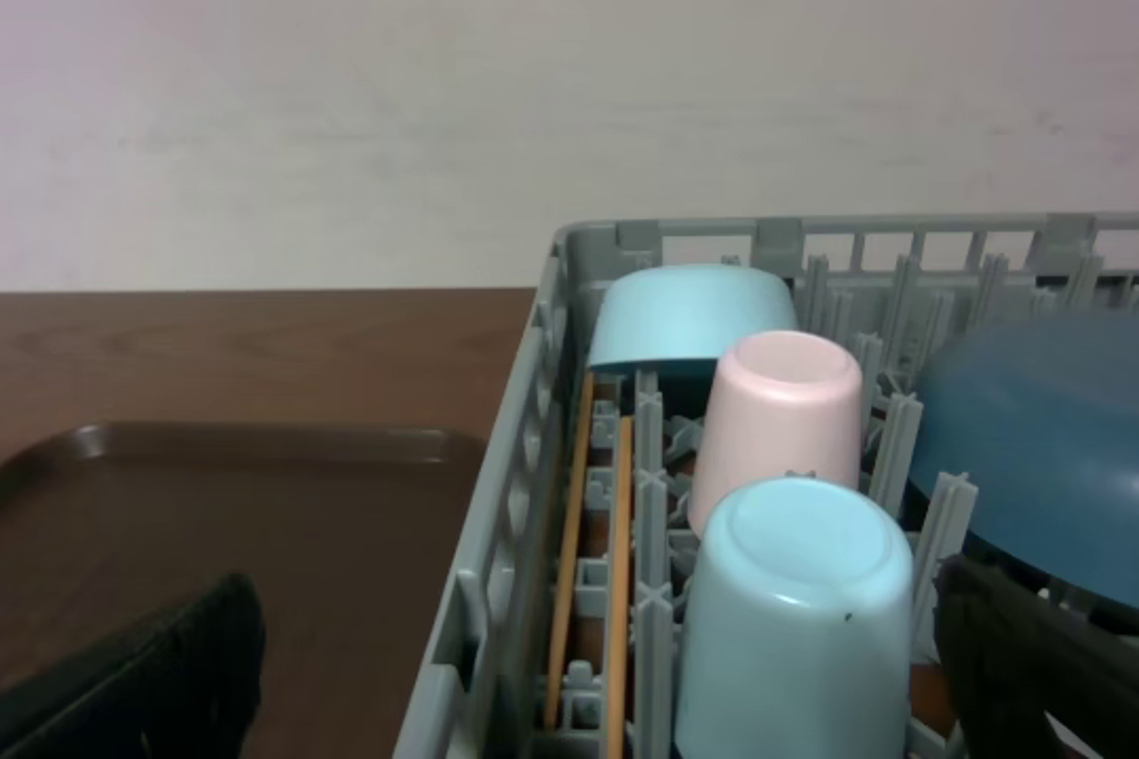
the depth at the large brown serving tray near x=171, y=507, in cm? I'd say 38.0cm.
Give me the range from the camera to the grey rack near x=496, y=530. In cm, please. Roughly 22.2cm from the viewpoint.
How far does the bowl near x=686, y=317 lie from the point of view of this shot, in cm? That's 32.5cm.
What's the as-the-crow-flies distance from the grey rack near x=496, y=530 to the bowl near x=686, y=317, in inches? It's about 5.9in.
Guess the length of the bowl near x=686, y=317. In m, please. 0.099m.
